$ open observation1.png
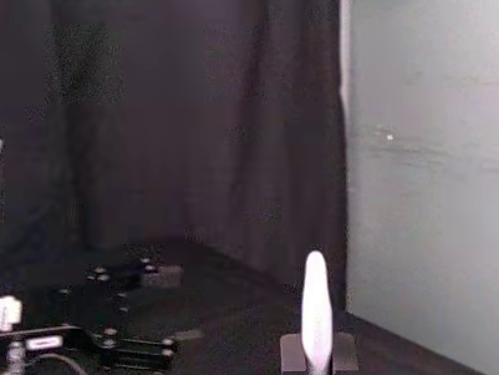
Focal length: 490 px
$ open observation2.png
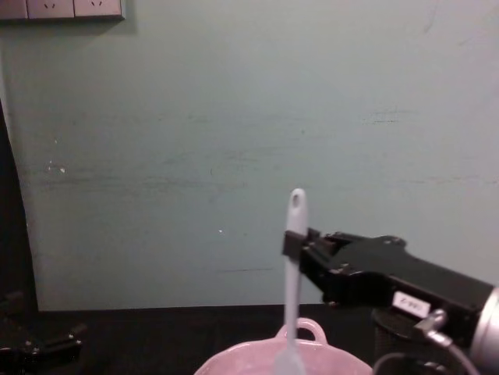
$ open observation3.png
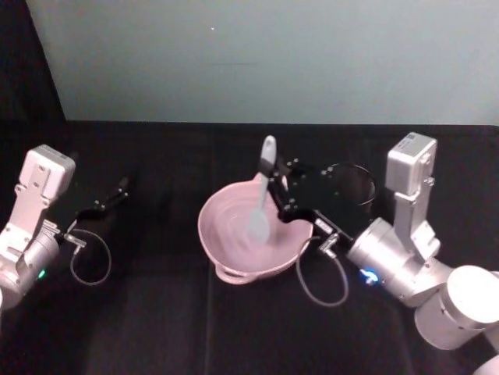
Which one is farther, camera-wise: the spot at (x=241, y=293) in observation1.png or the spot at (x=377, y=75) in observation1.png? the spot at (x=377, y=75) in observation1.png
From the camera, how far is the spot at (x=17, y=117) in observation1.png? 762 millimetres
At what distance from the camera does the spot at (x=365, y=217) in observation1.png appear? 962 millimetres
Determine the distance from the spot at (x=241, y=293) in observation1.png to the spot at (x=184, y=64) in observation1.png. 412 millimetres
